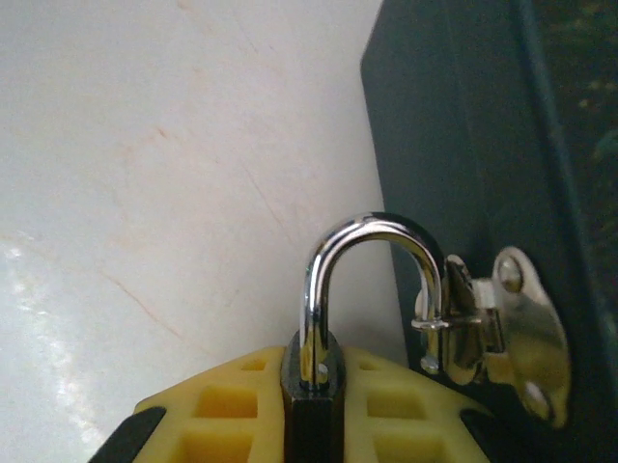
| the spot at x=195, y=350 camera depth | 10.6 cm |
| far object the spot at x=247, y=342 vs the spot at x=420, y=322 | The spot at x=247, y=342 |
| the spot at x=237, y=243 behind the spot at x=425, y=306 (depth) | 4.5 cm |
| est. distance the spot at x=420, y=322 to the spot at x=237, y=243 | 6.1 cm |
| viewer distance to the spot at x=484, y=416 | 6.2 cm |
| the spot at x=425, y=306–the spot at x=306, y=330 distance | 2.1 cm |
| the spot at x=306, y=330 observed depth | 6.5 cm |
